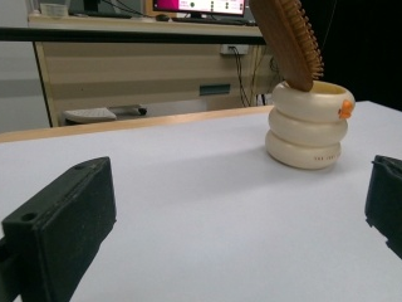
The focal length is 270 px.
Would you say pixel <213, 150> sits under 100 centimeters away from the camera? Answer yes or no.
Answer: Yes.
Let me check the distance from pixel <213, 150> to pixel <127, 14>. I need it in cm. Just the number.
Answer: 149.5
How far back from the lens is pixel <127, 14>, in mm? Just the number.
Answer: 1583
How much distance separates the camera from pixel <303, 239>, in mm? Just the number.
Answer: 240
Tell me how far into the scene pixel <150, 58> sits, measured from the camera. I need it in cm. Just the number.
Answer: 144.5
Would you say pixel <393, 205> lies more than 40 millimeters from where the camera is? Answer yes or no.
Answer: Yes.
